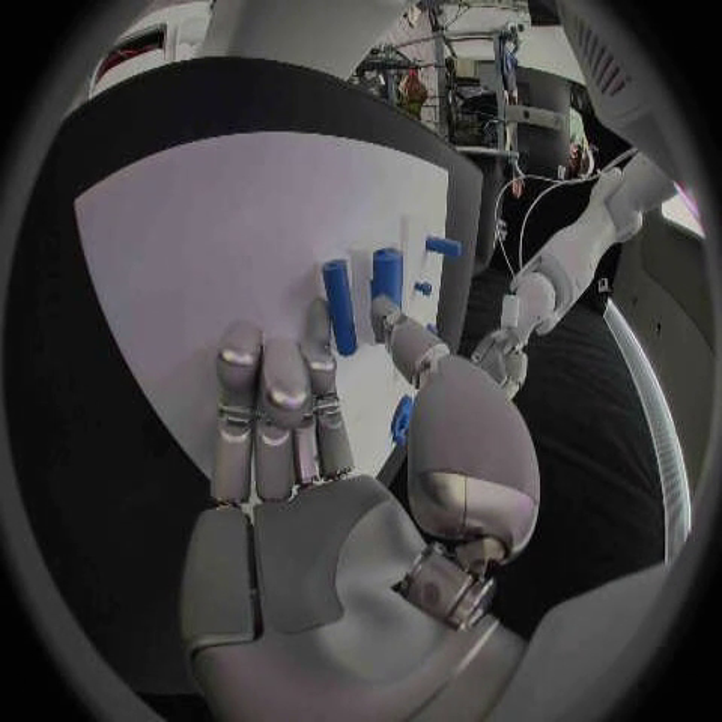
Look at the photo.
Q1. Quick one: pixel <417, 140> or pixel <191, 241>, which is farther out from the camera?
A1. Pixel <417, 140>

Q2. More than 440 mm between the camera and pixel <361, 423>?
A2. No

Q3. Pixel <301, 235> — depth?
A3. 109 mm

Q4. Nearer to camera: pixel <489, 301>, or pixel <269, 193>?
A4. Pixel <269, 193>

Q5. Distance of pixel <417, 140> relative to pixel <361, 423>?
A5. 275 mm

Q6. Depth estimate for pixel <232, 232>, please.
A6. 80 mm

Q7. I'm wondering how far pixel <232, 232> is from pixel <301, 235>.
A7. 42 mm

